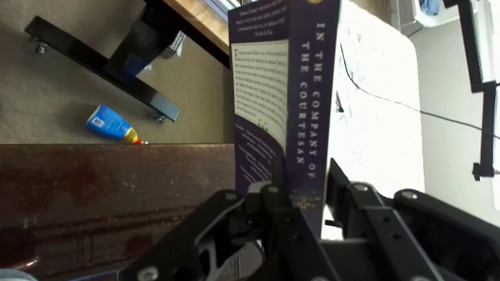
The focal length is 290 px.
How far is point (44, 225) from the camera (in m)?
0.452
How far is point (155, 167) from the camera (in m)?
0.569
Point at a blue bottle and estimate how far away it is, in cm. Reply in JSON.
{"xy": [109, 123], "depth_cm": 116.4}
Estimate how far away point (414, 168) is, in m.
2.088
